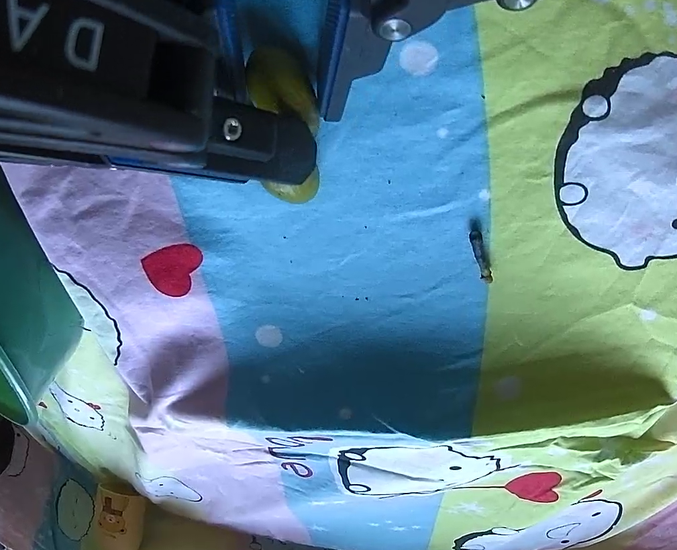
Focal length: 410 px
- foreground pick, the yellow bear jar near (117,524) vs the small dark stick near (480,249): The small dark stick.
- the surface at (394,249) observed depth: 153 mm.
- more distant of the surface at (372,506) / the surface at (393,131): The surface at (372,506).
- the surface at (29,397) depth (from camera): 146 mm.
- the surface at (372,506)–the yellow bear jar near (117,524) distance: 352 mm.
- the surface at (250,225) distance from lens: 157 mm.
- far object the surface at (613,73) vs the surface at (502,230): The surface at (502,230).
